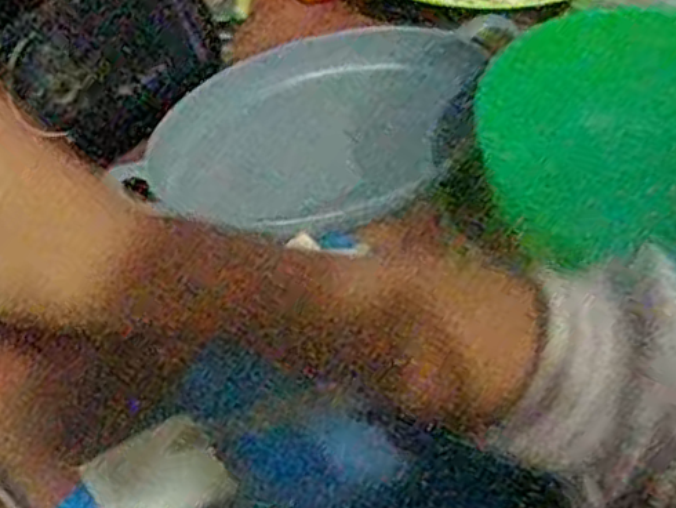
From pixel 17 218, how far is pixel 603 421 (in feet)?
0.668

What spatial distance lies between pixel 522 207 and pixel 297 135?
14.4cm

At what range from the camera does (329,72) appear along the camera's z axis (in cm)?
54.7

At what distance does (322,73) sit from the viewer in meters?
0.547

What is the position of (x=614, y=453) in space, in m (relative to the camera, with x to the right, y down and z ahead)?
(0.090, 0.066, 0.323)

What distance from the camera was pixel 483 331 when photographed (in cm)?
33.0

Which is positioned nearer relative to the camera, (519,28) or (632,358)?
(632,358)

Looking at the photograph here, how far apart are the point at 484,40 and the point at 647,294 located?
281mm

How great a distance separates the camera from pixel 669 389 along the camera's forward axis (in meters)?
0.319

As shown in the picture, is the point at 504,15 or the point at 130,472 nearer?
the point at 130,472

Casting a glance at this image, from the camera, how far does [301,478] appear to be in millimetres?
380

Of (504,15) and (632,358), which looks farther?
(504,15)

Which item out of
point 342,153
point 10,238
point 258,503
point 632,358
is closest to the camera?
point 10,238

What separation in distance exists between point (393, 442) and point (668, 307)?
0.373 feet

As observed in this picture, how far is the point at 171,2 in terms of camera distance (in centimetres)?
52.4

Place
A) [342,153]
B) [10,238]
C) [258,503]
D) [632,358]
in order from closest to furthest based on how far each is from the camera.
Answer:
[10,238], [632,358], [258,503], [342,153]

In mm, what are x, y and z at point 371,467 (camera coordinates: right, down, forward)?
(12, 85, 373)

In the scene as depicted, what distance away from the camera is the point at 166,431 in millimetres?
402

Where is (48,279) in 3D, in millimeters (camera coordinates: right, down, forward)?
(-79, 7, 241)

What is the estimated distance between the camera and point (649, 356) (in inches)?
12.63

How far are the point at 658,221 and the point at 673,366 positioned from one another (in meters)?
0.262

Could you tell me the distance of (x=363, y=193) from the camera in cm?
54.2

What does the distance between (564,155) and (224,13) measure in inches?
8.79
